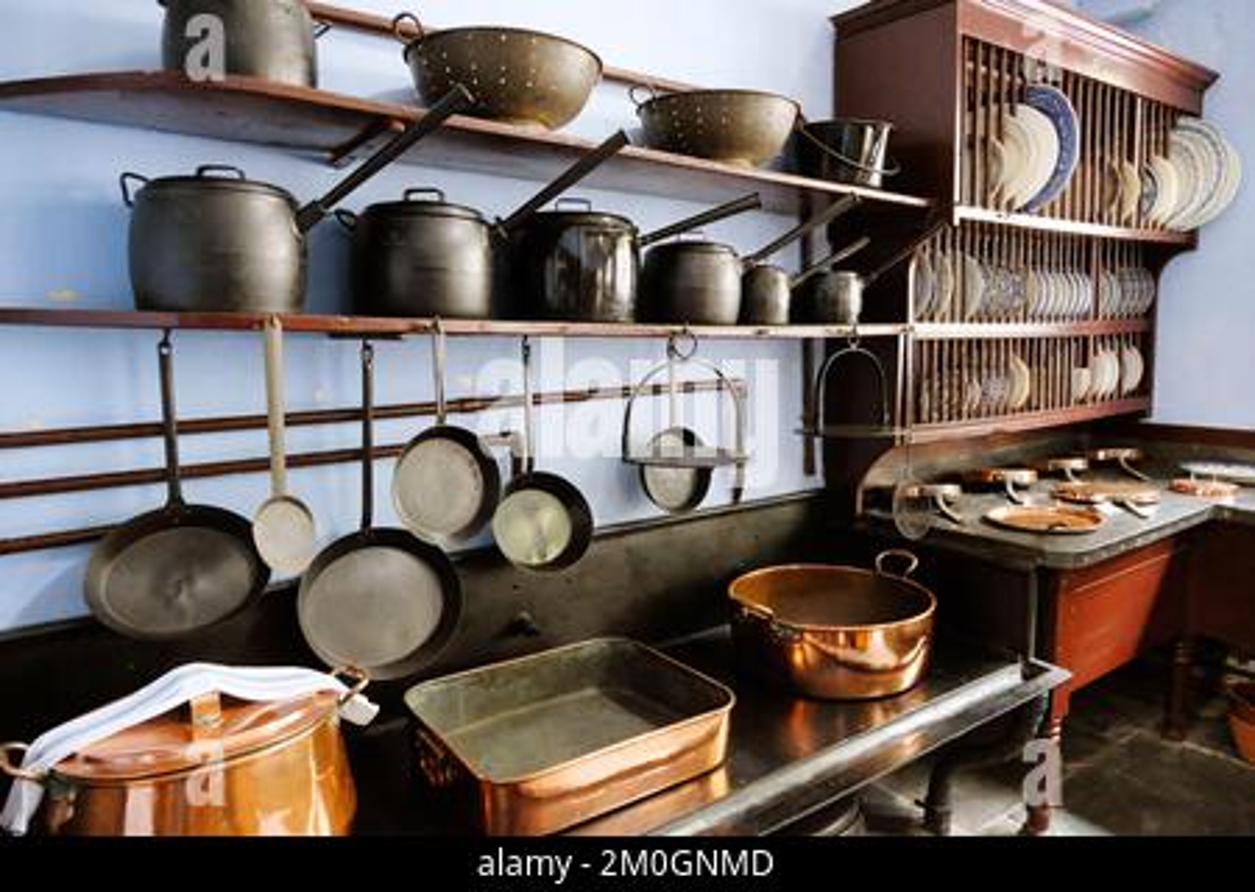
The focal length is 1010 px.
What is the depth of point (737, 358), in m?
2.153
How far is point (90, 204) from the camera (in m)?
1.422
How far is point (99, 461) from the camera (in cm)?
145.5
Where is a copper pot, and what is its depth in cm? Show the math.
Location: (835, 628)
Endpoints: (734, 620), (930, 636)
Span in the image = √((930 - 734)² + (636 - 620)²) = 197 px
Physical span ≈ 33.7 cm
Depth = focal length × physical span / span in the image = 1010 × 33.7 / 197 = 172.8 cm
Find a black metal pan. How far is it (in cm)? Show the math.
Location: (377, 586)
Endpoints: (363, 344), (383, 678)
Span in the image = √((383 - 363)² + (678 - 344)²) = 335 px
Physical span ≈ 53.2 cm
Depth = focal length × physical span / span in the image = 1010 × 53.2 / 335 = 160.4 cm
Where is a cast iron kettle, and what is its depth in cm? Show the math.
Location: (238, 232)
Endpoints: (132, 280), (469, 101)
Span in the image = √((469 - 132)² + (280 - 101)²) = 382 px
Physical span ≈ 49.4 cm
Depth = focal length × physical span / span in the image = 1010 × 49.4 / 382 = 130.6 cm
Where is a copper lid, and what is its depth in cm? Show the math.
Location: (196, 737)
Endpoints: (57, 770), (336, 703)
Span in the image = √((336 - 57)² + (770 - 703)²) = 287 px
Physical span ≈ 35.4 cm
Depth = focal length × physical span / span in the image = 1010 × 35.4 / 287 = 124.6 cm
